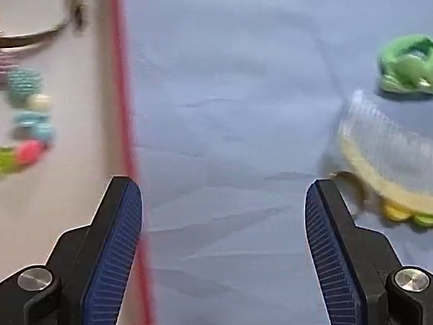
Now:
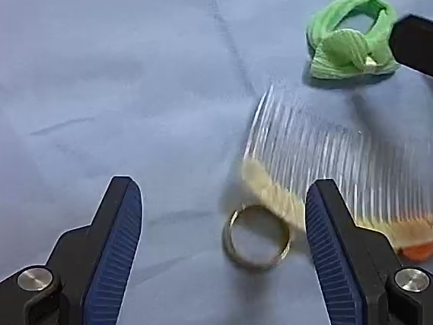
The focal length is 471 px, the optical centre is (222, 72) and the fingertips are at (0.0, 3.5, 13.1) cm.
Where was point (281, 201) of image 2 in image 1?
[365, 170]
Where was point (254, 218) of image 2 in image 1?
[342, 182]
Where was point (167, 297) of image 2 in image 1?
[278, 233]
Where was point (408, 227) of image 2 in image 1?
out of view
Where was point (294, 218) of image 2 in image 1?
[373, 183]
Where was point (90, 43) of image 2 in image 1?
[227, 47]
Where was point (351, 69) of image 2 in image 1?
[410, 87]
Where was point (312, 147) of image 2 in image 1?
[382, 139]
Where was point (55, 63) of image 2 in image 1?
[202, 57]
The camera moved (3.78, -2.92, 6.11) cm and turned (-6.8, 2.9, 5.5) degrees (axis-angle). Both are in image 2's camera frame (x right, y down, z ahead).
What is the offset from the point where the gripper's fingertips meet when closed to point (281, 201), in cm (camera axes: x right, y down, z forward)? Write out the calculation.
Same point in image 1: (365, 170)
Lens distortion: small
Corrected for the turn = (365, 170) rotated by (6.8, -2.9, -5.5) degrees = (343, 99)
Shift in y = 99 − 201 = -102 px
Pixels from centre = 99 − 72 = 27 px
Depth = (focal length × move down − pixels from centre × move ahead) ÷ shift = (471 × (-2.92) − 27 × 6.11) ÷ (-102) = (-1375.32 − 164.97) ÷ (-102) = -1540.29 ÷ (-102) = 15.1 cm
Right of the camera ≈ 2.0 cm
Down from the camera ≈ 4.3 cm
From the fingertips = (right, down, depth) − fingertips = (2.0, 4.3, 15.1) − (0.0, 3.5, 13.1) = (2.0, 0.8, 2.0) cm
Is that point where the fingertips would close? no
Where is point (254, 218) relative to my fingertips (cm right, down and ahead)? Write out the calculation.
Same point in image 1: (342, 182)
Lens distortion: small
Corrected for the turn = (342, 182) rotated by (6.8, -2.9, -5.5) degrees = (322, 113)
Shift in y = 113 − 218 = -105 px
Pixels from centre = 113 − 72 = 41 px
Depth = (focal length × move down − pixels from centre × move ahead) ÷ shift = (471 × (-2.92) − 41 × 6.11) ÷ (-105) = (-1375.32 − 250.51) ÷ (-105) = -1625.83 ÷ (-105) = 15.5 cm
Right of the camera ≈ 1.1 cm
Down from the camera ≈ 5.0 cm
From the fingertips = (right, down, depth) − fingertips = (1.1, 5.0, 15.5) − (0.0, 3.5, 13.1) = (1.1, 1.5, 2.4) cm
Is that point where the fingertips would close? no
